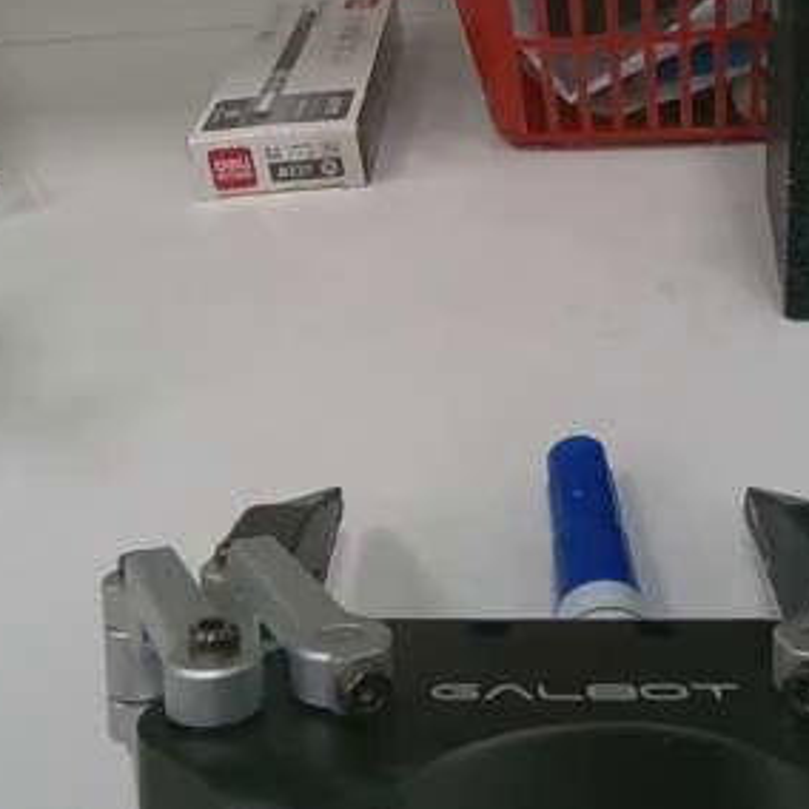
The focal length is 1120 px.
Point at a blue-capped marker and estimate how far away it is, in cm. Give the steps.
Position in the image: (588, 522)
Edges: (552, 529), (626, 524)
Size in the image = √((626 - 552)² + (529 - 524)²) = 74 px
True size ≈ 1.3 cm
Distance from the camera = focal length · true size / size in the image = 1120 · 1.3 / 74 = 19.7 cm
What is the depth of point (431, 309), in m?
0.302
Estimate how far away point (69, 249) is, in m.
0.354
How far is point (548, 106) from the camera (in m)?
0.366
